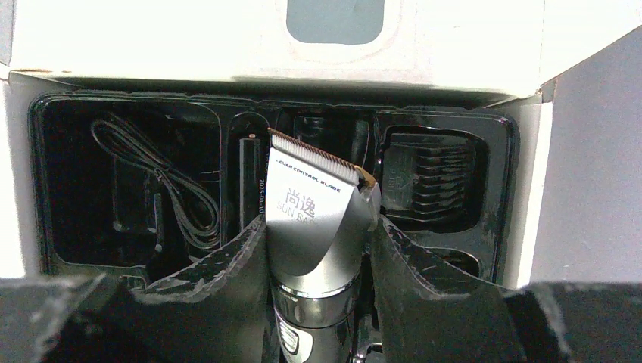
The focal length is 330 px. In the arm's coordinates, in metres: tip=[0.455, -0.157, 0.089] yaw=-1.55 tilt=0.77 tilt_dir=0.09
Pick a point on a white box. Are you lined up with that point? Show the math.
White box: at (527, 188)
Where the gripper would land, going straight down: (322, 220)
Error right in the picture ~ 0.092 m
Error up in the picture ~ 0.014 m
Picture right, in the arm's axes = (cos(yaw), sin(yaw)) = (cos(-1.55), sin(-1.55)) = (0.021, -1.000)
Picture up, in the arm's axes = (-sin(yaw), cos(yaw)) = (1.000, 0.021)
Move = error right * picture right + error up * picture up = 0.092 * (0.021, -1.000) + 0.014 * (1.000, 0.021) = (0.016, -0.092) m
Target = tip + move = (0.455, -0.157) + (0.016, -0.092) = (0.471, -0.249) m
Length of the move = sqrt(0.016**2 + (-0.092)**2) = 0.093 m
Lined up (within 0.02 m)? 0.093 >= 0.02, so no
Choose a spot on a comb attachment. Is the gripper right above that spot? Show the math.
Comb attachment: at (431, 178)
Where the gripper would land, going straight down: (322, 220)
Error right in the picture ~ 0.052 m
Error up in the picture ~ 0.017 m
Picture right, in the arm's axes = (cos(yaw), sin(yaw)) = (cos(-1.55), sin(-1.55)) = (0.021, -1.000)
Picture up, in the arm's axes = (-sin(yaw), cos(yaw)) = (1.000, 0.021)
Move = error right * picture right + error up * picture up = 0.052 * (0.021, -1.000) + 0.017 * (1.000, 0.021) = (0.018, -0.052) m
Target = tip + move = (0.455, -0.157) + (0.018, -0.052) = (0.473, -0.209) m
Length of the move = sqrt(0.018**2 + (-0.052)**2) = 0.055 m
Lined up (within 0.02 m)? 0.055 >= 0.02, so no
